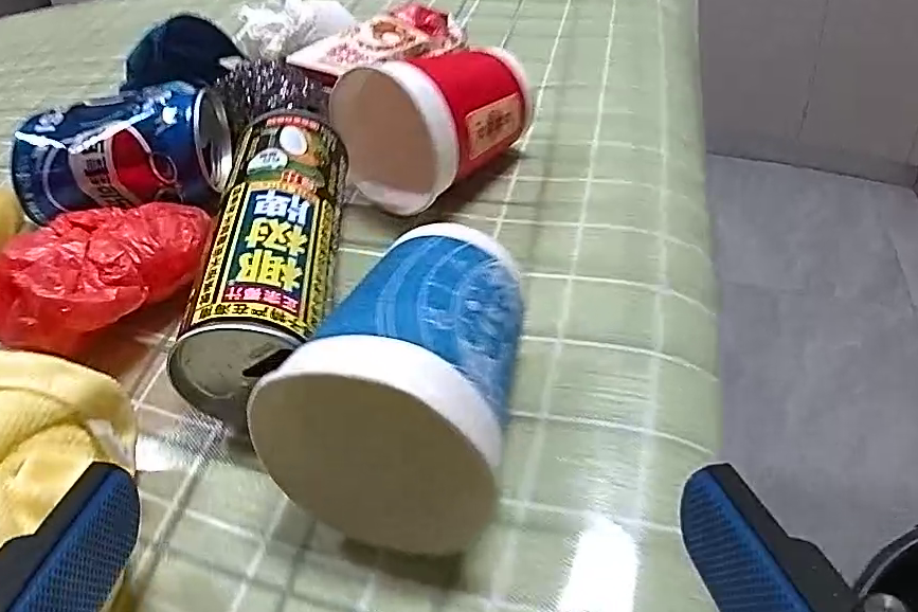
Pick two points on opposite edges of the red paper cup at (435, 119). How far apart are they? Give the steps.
Real size ~ 5.5 cm
Edge pixels: (415, 59), (456, 181)
Size in the image = sqrt((456 - 415)**2 + (181 - 59)**2) = 129 px
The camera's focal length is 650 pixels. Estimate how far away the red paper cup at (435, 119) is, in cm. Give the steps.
Distance = focal length * real size / size in the image = 650 * 5.5 / 129 = 27.7 cm
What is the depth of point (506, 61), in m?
0.30
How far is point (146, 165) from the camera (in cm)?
28.3
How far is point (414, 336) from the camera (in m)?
0.16
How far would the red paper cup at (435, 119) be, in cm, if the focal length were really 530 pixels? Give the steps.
Distance = focal length * real size / size in the image = 530 * 5.5 / 129 = 22.6 cm
